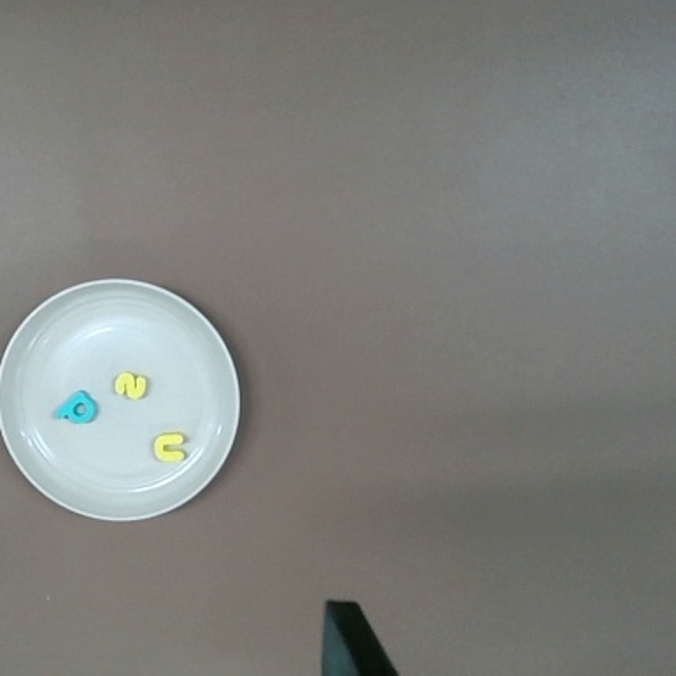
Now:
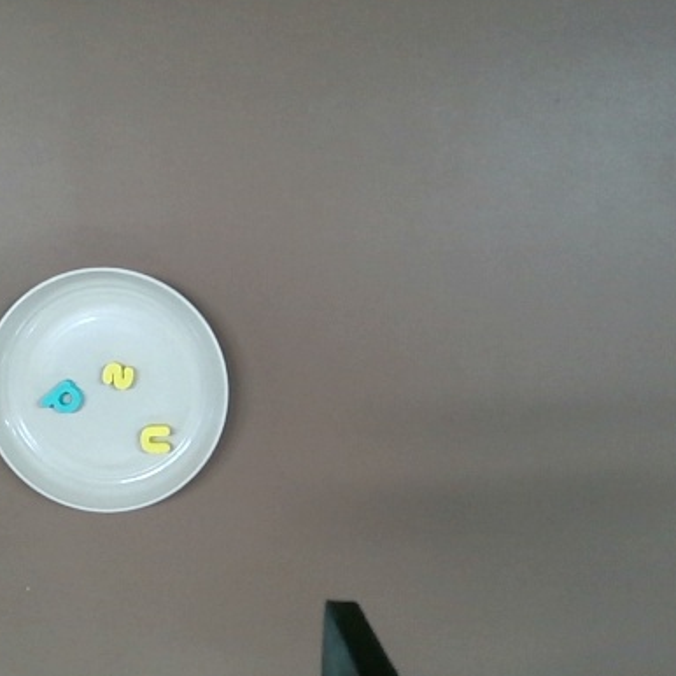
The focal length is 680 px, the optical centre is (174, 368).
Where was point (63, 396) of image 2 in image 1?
[78, 407]
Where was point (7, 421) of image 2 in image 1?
[23, 432]
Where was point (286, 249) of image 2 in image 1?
[293, 255]
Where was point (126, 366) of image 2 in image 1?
[139, 376]
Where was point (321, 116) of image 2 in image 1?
[324, 122]
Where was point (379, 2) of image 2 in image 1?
[378, 7]
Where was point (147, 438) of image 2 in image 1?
[161, 447]
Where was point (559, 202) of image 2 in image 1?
[568, 199]
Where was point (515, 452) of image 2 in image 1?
[532, 453]
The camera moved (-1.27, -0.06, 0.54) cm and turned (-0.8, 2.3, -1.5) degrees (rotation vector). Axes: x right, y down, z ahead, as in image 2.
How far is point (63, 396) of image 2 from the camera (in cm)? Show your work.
Match in image 1: (78, 407)
Lens distortion: small
Corrected for the turn = (78, 407) rotated by (0.8, -2.3, 1.5) degrees = (49, 395)
Disparity in x = 49 − 63 = -14 px
Pixels from centre = 49 − 174 = -125 px
Depth = (focal length × move right − pixels from centre × move ahead) ÷ disparity = (680 × (-1.27) − (-125) × 0.54) ÷ (-14) = (-863.6 − (-67.5)) ÷ (-14) = -796.1 ÷ (-14) = 56.9 cm
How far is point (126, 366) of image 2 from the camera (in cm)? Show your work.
Match in image 1: (139, 376)
Lens distortion: small
Corrected for the turn = (139, 376) rotated by (0.8, -2.3, 1.5) degrees = (111, 365)
Disparity in x = 111 − 126 = -15 px
Pixels from centre = 111 − 174 = -63 px
Depth = (focal length × move right − pixels from centre × move ahead) ÷ disparity = (680 × (-1.27) − (-63) × 0.54) ÷ (-15) = (-863.6 − (-34.02)) ÷ (-15) = -829.58 ÷ (-15) = 55.3 cm
